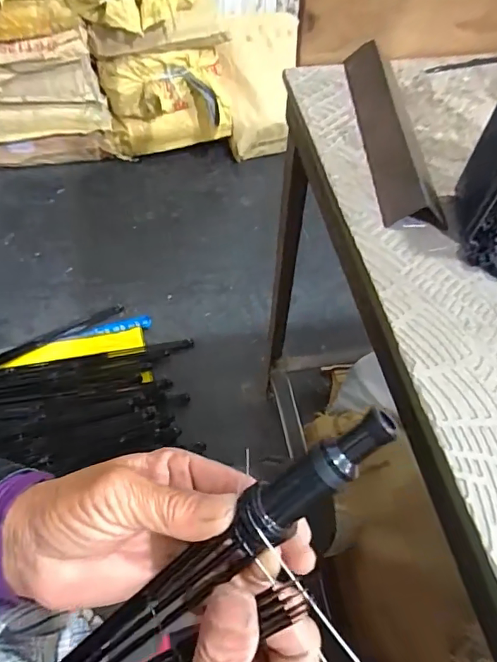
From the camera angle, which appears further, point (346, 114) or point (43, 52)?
point (43, 52)

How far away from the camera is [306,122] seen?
44.9 cm

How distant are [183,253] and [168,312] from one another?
0.765 feet

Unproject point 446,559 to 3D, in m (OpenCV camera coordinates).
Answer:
(0.340, 0.393, 0.803)

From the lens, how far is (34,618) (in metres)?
0.319

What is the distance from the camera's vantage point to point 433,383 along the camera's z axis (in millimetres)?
302

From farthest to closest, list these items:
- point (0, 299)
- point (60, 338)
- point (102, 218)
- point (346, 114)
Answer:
point (102, 218) > point (0, 299) > point (60, 338) > point (346, 114)

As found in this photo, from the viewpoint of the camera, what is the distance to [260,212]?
61.94 inches

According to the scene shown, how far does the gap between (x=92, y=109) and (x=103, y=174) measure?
0.205m

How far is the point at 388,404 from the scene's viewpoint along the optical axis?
0.967 meters

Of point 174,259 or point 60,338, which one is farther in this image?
point 174,259

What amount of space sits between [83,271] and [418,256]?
4.025 feet

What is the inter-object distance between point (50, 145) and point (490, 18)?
1.501 m

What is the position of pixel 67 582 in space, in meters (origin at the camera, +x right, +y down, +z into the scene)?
(-0.080, 0.111, 0.206)

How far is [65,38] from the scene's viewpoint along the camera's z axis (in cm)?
135.6

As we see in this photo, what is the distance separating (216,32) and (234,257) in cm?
70.5

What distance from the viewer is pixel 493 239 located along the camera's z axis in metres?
0.354

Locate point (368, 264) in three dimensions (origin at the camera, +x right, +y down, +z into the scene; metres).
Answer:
(0.091, -0.051, 0.354)

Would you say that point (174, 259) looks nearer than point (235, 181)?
Yes

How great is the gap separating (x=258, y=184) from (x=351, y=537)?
46.65 inches

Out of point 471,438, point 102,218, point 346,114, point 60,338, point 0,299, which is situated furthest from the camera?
point 102,218

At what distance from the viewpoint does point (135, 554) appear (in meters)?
0.218

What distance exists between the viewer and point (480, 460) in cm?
27.7
